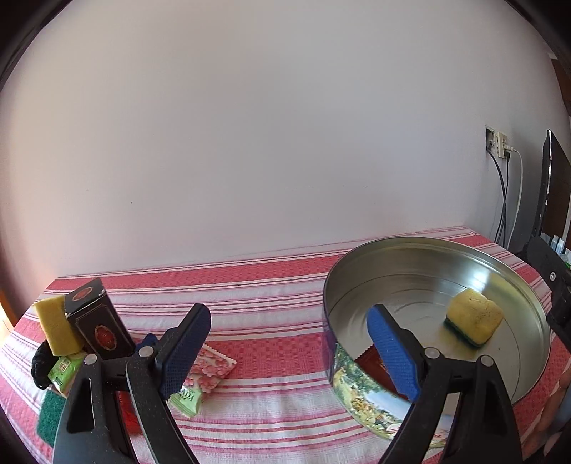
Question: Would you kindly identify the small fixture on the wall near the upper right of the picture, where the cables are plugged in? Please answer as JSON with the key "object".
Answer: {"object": "power outlet"}

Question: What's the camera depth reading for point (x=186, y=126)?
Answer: 281 millimeters.

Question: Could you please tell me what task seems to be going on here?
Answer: Moving items into a bowl

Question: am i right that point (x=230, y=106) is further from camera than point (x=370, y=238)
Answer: No.

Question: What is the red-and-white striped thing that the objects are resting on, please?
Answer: A striped tablecloth

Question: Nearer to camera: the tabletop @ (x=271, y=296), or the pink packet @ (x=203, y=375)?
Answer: The pink packet.

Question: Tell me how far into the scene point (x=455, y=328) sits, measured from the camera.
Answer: 191 millimeters.

